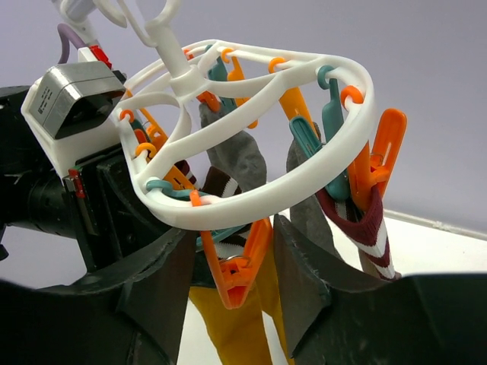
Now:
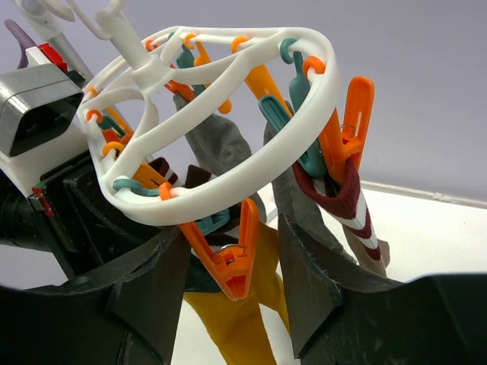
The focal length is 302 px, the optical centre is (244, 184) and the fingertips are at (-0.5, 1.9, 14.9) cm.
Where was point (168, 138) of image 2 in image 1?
[200, 147]
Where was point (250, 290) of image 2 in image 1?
[248, 298]
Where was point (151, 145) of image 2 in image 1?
[184, 152]
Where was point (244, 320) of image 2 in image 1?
[246, 322]
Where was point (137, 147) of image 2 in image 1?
[170, 152]
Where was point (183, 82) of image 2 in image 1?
[215, 93]
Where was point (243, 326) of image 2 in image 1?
[244, 328]
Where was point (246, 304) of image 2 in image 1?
[246, 308]
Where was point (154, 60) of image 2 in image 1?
[194, 70]
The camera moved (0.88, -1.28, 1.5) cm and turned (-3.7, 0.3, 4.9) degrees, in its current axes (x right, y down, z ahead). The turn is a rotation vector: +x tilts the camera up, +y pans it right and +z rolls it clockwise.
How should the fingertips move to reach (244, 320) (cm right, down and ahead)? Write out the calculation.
Match in image 1: (246, 322)
Lens distortion: small
Without the rotation = (246, 322) rotated by (3.7, -0.3, -4.9) degrees = (255, 298)
Shift in y = 298 - 320 = -22 px
Pixels from centre = 298 - 184 = 114 px
Depth = (focal length * move down - pixels from centre * move ahead) / shift = (302 * (-1.28) - 114 * 1.5) / (-22) = (-386.56 - 171) / (-22) = -557.56 / (-22) = 25.3 cm
Right of the camera = (x - centre x) * depth / focal length = (244 - 244) * 25.3 / 302 = 0.0 cm
Down from the camera = (y - centre y) * depth / focal length = (320 - 184) * 25.3 / 302 = 11.4 cm
Offset = (right, down, depth) - fingertips = (0.0, 11.4, 25.3) - (-0.5, 1.9, 14.9) = (0.5, 9.5, 10.4) cm
Would the fingertips close on that exact spot? no
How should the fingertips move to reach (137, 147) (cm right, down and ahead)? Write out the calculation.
Match in image 1: (170, 152)
Lens distortion: small
Without the rotation = (170, 152) rotated by (3.7, -0.3, -4.9) degrees = (164, 139)
Shift in x = 164 - 137 = 27 px
Pixels from centre = 164 - 244 = -80 px
Depth = (focal length * move right - pixels from centre * move ahead) / shift = (302 * 0.88 - (-80) * 1.5) / 27 = (265.76 - (-120)) / 27 = 385.76 / 27 = 14.3 cm
Right of the camera = (x - centre x) * depth / focal length = (137 - 244) * 14.3 / 302 = -5.1 cm
Down from the camera = (y - centre y) * depth / focal length = (147 - 184) * 14.3 / 302 = -1.8 cm
Offset = (right, down, depth) - fingertips = (-5.1, -1.8, 14.3) - (-0.5, 1.9, 14.9) = (-4.6, -3.7, -0.6) cm
Would the fingertips close on that exact spot? no
